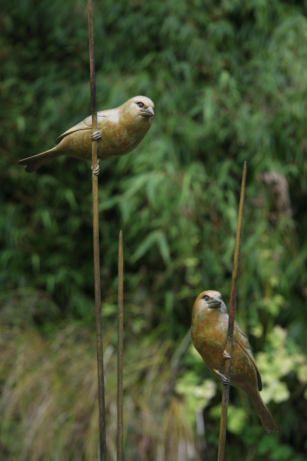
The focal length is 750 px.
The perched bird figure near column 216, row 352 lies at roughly 69.4 centimeters from the camera.
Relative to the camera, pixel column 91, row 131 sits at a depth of 71.7 centimeters.
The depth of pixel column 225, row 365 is 69.0 centimeters.
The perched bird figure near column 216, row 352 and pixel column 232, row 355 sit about 1.5 centimeters from each other.
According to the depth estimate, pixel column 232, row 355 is 69.1 centimeters from the camera.
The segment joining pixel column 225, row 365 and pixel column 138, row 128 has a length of 23.9 centimeters.
